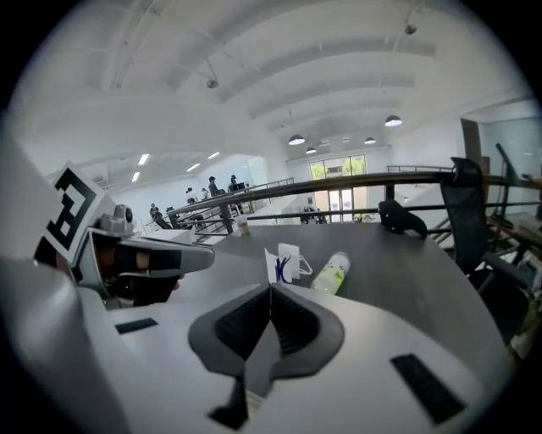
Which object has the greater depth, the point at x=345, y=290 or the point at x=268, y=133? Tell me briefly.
The point at x=268, y=133 is deeper.

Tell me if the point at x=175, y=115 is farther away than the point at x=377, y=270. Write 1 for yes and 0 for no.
1

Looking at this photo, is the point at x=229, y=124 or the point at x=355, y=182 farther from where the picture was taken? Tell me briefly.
The point at x=229, y=124 is further.

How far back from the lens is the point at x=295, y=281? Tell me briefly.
The camera is 39.4cm from the point at x=295, y=281.

